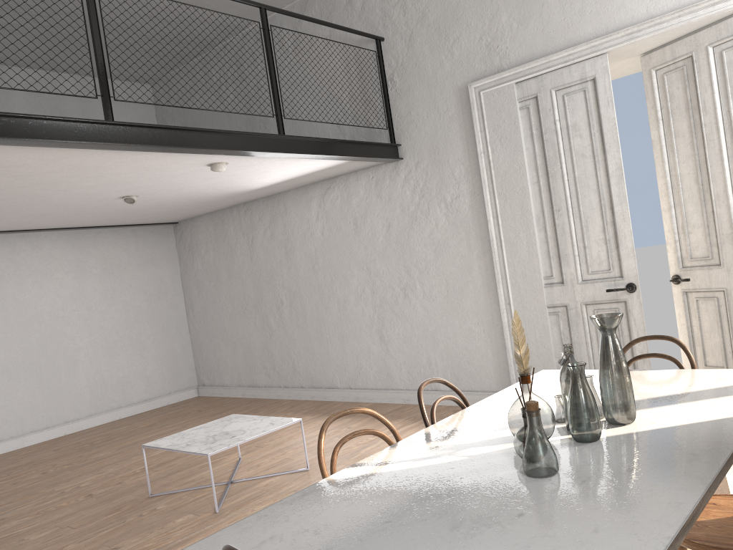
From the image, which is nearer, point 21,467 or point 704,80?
point 704,80

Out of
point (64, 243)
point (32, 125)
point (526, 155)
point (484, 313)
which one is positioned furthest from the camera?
point (64, 243)

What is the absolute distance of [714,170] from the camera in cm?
469

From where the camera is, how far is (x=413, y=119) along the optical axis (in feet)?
20.1

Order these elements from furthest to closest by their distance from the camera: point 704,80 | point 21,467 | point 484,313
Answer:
point 21,467, point 484,313, point 704,80

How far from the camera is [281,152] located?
5.03 meters

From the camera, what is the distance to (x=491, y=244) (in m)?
5.66

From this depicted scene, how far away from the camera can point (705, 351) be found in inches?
197

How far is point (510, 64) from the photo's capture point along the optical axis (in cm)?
541

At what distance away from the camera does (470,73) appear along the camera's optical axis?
5.66m

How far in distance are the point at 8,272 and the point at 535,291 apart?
587 centimetres

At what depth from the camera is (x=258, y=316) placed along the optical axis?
7.97 metres

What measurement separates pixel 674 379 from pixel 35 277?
280 inches

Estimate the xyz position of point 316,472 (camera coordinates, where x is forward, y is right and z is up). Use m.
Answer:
(4.72, -0.37, -1.43)

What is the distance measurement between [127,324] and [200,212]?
1771 mm

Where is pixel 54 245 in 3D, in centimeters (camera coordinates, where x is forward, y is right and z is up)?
(772, -380, 42)

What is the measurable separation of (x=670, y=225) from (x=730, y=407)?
3.22m

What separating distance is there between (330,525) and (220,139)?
3534mm

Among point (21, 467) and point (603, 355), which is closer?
point (603, 355)

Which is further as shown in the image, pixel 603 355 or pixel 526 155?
pixel 526 155

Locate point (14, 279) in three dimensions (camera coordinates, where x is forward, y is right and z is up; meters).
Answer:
(7.35, -4.07, 0.01)

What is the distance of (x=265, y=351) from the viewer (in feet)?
26.1

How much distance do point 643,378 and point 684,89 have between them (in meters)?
3.00
